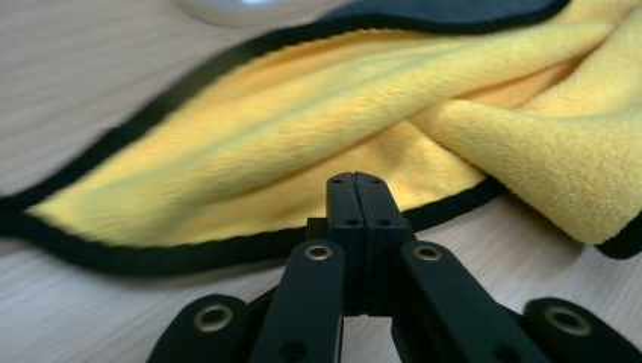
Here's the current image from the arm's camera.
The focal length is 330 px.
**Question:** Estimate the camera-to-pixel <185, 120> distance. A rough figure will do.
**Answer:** 6 in

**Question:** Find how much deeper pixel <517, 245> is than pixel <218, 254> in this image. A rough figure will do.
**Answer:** 1 in

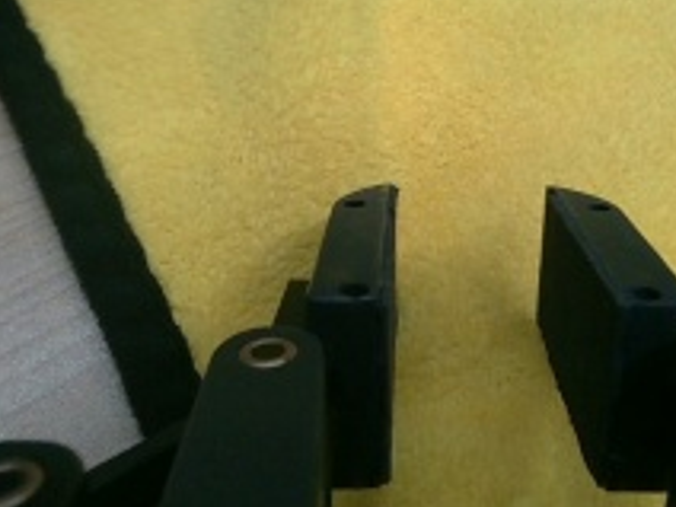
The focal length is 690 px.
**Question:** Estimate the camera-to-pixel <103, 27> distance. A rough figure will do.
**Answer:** 5 in

